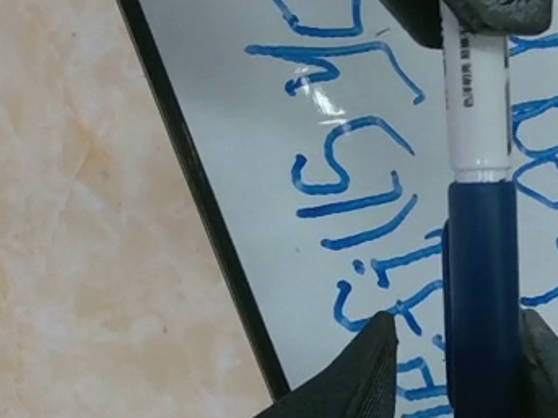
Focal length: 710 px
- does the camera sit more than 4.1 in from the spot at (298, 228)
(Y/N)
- Y
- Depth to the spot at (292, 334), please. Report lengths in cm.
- 22.5 cm.
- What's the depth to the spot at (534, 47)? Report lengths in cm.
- Maybe 28.1 cm.
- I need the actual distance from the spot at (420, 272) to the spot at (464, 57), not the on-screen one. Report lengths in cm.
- approx 14.9 cm
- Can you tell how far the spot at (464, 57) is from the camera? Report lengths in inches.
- 4.0 in or so.
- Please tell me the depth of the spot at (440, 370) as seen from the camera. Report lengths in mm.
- The camera is 237 mm from the spot at (440, 370).
